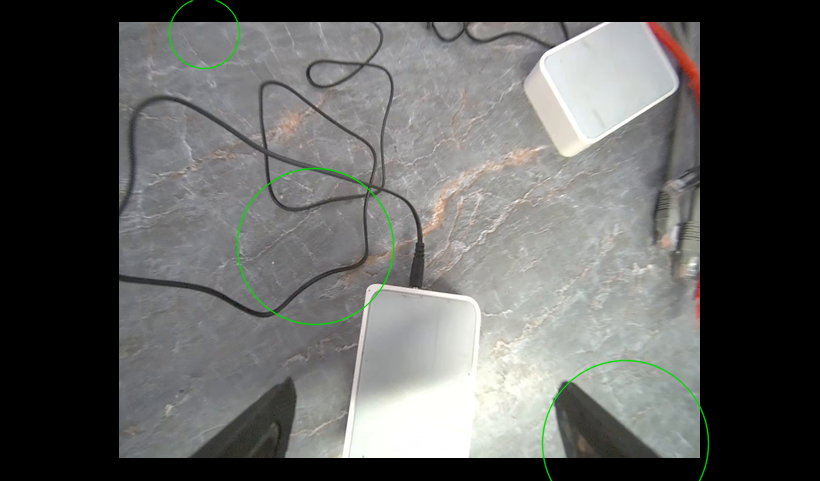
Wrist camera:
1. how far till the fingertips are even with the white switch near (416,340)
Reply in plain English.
5.2 centimetres along the approach axis.
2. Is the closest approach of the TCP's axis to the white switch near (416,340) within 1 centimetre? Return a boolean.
false
